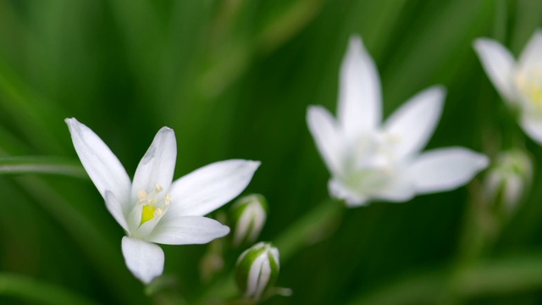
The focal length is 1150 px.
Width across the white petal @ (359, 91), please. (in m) roughly 0.007 m
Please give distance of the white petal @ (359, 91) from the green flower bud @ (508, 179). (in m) roughly 0.031 m
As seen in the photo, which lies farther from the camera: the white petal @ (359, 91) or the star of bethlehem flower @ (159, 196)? the white petal
